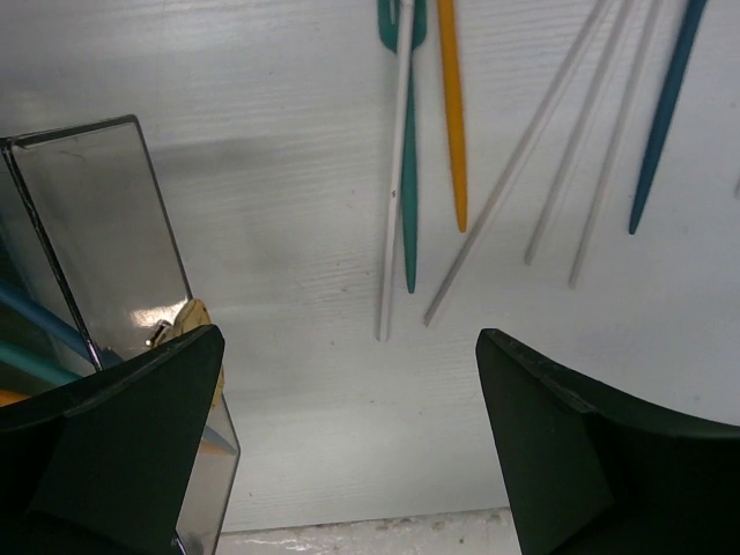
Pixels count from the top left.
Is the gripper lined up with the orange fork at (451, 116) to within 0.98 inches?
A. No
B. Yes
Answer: A.
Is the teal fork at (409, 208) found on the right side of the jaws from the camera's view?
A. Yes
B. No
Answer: A.
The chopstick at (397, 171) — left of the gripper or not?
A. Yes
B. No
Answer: B.
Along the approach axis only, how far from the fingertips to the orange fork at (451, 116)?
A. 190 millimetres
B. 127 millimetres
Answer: B.
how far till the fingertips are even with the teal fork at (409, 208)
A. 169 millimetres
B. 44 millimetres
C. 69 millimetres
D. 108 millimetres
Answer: D.
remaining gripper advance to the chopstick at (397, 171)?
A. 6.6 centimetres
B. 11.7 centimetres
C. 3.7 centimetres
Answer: B.
